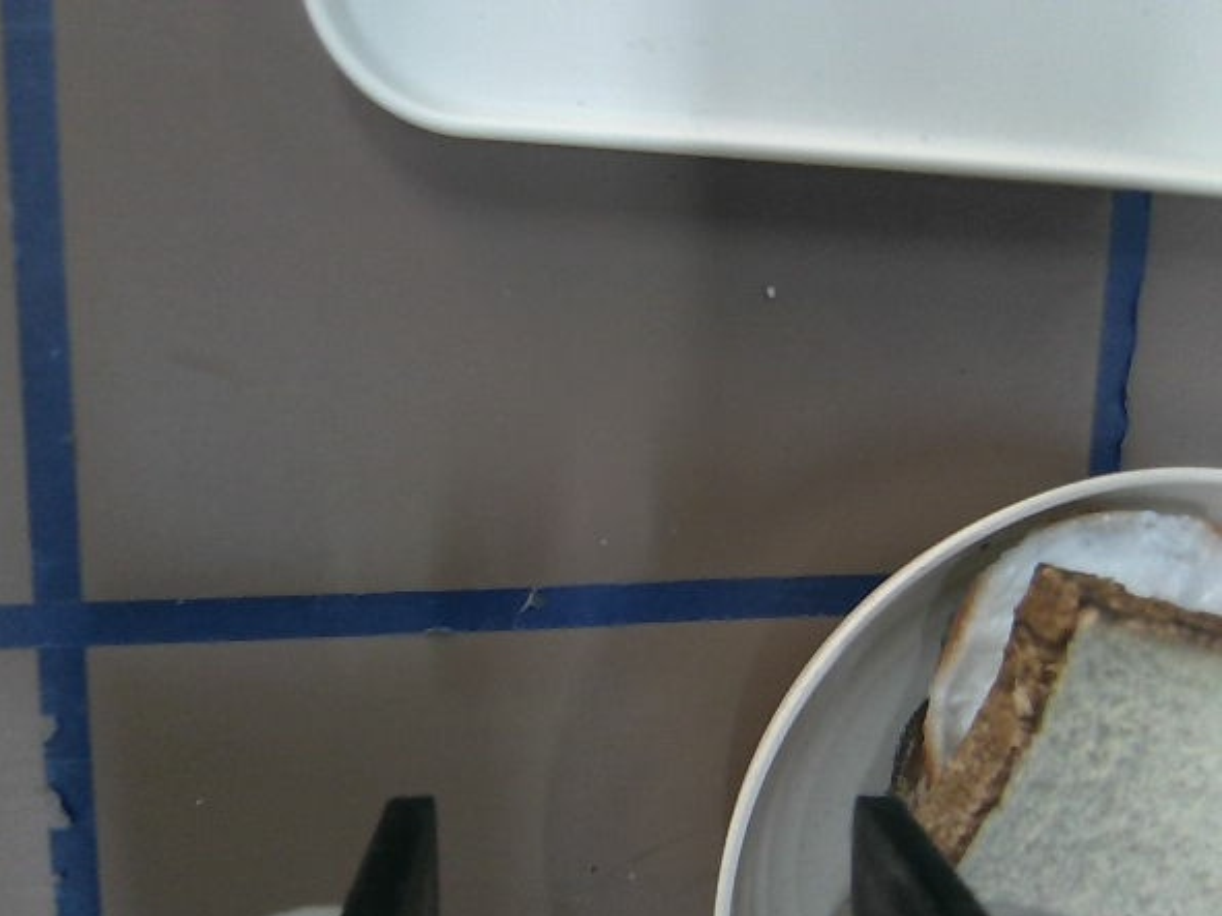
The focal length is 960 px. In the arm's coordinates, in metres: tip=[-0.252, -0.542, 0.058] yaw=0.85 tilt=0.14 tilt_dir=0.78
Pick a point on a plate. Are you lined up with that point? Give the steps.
Plate: pixel (823, 753)
Going straight down, the gripper lands at: (585, 717)
Offset right in the picture ~ 0.054 m
Offset up in the picture ~ -0.008 m
Picture right, in the arm's axes = (cos(yaw), sin(yaw)) = (cos(0.85), sin(0.85)) = (0.660, 0.751)
Picture up, in the arm's axes = (-sin(yaw), cos(yaw)) = (-0.751, 0.660)
Move = offset right * picture right + offset up * picture up = 0.054 * (0.660, 0.751) + (-0.008) * (-0.751, 0.660) = (0.042, 0.035) m
New position = tip + move = (-0.252, -0.542) + (0.042, 0.035) = (-0.210, -0.507) m
Length of the move = sqrt(0.042**2 + 0.035**2) = 0.055 m
Lined up (within 0.02 m)? 0.055 >= 0.02, so no
